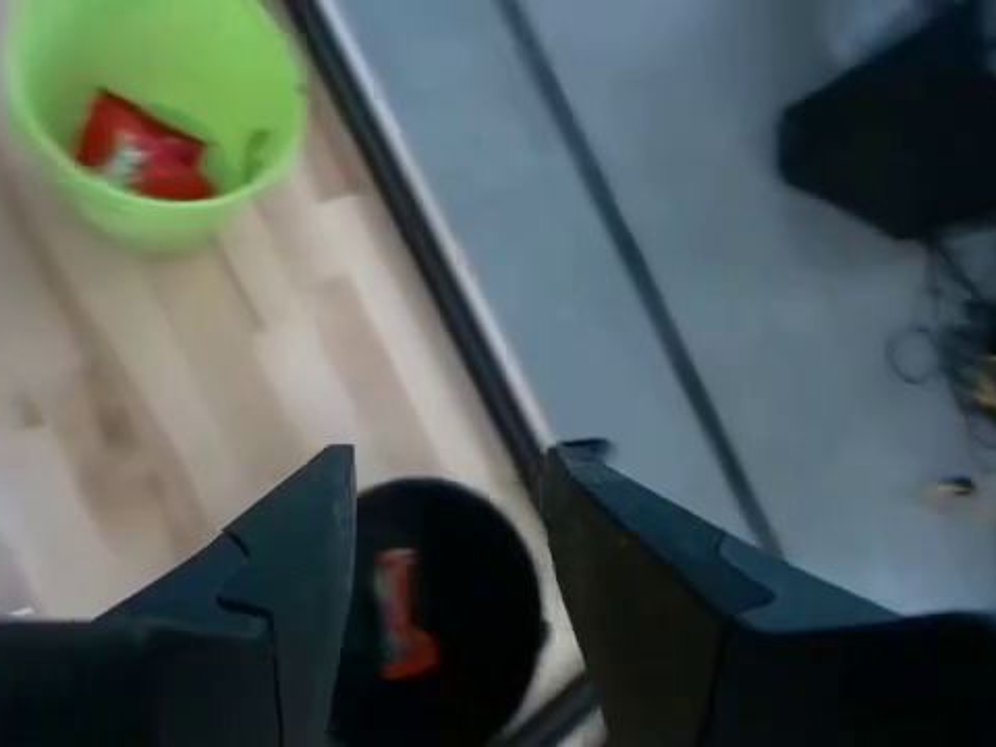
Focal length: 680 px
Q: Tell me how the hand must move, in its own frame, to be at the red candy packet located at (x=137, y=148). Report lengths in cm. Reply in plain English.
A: The gripper should go 16.0 cm to the left, 3.9 cm up and 30.1 cm forward.
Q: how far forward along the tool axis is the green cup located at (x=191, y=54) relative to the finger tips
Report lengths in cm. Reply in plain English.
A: Approx. 36.2 cm.
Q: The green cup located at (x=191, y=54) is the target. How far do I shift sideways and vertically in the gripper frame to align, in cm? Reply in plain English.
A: Aligning the claw with the green cup located at (x=191, y=54) in the tool frame takes 14.2 cm to the left and 9.2 cm up.
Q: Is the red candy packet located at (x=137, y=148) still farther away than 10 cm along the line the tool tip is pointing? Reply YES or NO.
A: YES
